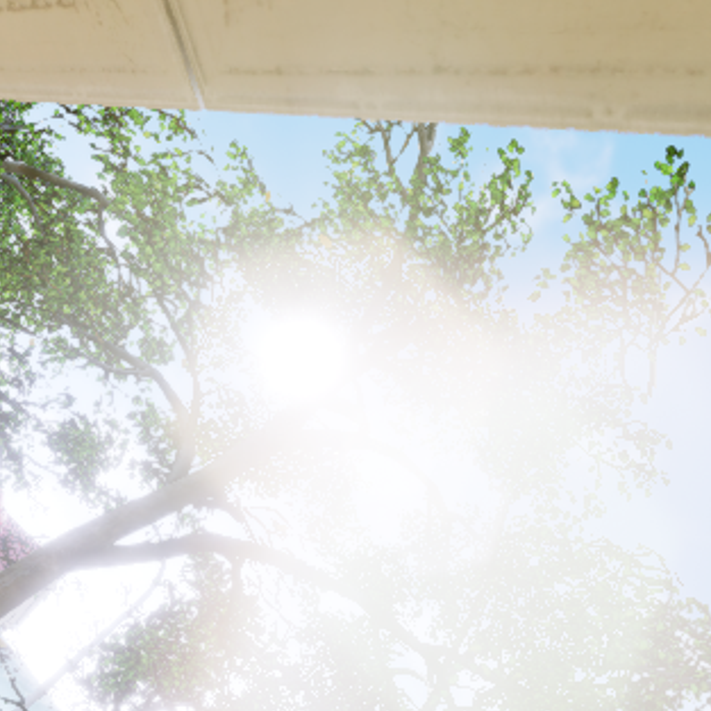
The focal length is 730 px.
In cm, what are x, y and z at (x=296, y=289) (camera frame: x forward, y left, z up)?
(1434, 104, 109)

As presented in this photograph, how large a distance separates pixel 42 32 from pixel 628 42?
0.80 meters

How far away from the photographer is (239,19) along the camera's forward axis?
0.81 metres

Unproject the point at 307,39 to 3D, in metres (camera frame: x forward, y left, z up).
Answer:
(0.76, 0.04, 0.29)

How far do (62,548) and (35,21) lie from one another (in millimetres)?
8933

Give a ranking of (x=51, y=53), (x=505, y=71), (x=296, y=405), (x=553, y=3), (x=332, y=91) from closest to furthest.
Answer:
(x=553, y=3)
(x=505, y=71)
(x=332, y=91)
(x=51, y=53)
(x=296, y=405)

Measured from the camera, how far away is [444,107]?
2.28 ft

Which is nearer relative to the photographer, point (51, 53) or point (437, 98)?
point (437, 98)

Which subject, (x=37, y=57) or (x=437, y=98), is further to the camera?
(x=37, y=57)

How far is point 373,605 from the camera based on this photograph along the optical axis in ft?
32.1

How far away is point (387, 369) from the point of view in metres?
10.0

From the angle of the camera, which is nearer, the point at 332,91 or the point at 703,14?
the point at 703,14

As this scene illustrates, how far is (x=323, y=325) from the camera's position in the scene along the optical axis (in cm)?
1544

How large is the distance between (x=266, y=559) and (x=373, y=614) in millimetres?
1680

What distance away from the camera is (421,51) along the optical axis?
0.68 metres

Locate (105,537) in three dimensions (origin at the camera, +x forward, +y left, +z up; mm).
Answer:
(9170, 3111, -2370)

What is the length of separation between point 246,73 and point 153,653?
12.7 metres

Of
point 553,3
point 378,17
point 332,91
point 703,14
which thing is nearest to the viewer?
point 703,14

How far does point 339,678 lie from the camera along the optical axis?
15471 millimetres

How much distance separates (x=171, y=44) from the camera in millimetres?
898

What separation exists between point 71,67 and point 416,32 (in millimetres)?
573

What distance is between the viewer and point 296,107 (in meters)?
0.82

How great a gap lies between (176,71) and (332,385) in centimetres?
1031
